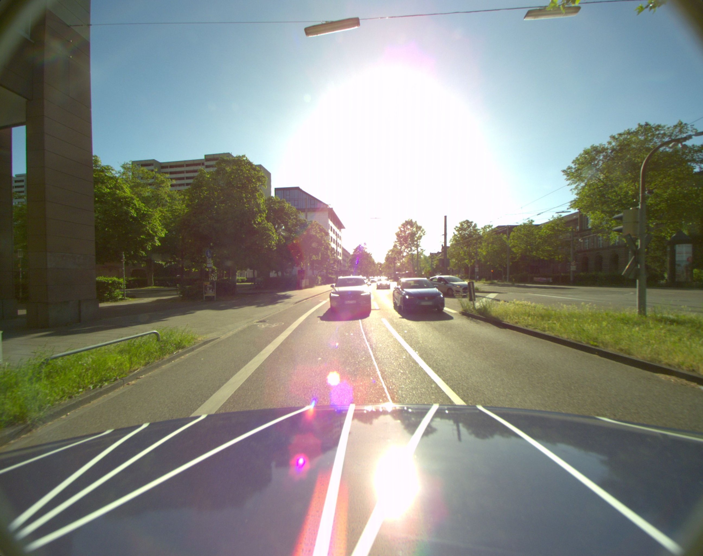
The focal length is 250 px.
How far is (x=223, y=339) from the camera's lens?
720 centimetres

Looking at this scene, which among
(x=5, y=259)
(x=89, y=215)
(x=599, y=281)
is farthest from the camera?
(x=599, y=281)

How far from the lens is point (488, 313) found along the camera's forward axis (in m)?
8.24

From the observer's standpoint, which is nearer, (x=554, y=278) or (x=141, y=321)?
(x=141, y=321)

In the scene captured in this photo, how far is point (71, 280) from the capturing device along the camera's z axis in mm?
7884

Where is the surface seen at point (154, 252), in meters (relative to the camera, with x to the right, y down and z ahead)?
(-20.95, -2.94, 26.04)

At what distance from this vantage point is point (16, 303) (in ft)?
30.3

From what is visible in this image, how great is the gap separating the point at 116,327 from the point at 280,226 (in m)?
19.7

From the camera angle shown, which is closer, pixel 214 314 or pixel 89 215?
pixel 89 215

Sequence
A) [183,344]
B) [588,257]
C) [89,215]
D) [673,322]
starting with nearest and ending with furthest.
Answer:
[183,344]
[673,322]
[89,215]
[588,257]

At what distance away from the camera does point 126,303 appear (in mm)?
16002

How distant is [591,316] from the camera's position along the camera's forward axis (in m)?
7.45

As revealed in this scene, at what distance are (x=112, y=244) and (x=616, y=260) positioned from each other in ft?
294

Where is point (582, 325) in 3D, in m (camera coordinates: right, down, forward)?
(6.05, 1.18, 6.50)

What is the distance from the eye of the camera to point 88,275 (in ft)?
27.4

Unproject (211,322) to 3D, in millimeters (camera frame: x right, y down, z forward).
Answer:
(-5494, 1626, 9626)

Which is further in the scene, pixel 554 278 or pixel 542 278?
pixel 542 278

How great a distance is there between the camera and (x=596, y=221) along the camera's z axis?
1202 inches

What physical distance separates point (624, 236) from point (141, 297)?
1061 inches

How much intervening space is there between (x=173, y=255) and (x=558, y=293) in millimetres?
35024

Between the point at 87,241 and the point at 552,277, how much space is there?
171ft

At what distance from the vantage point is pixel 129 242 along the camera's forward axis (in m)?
19.6

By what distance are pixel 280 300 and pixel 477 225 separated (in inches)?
1680
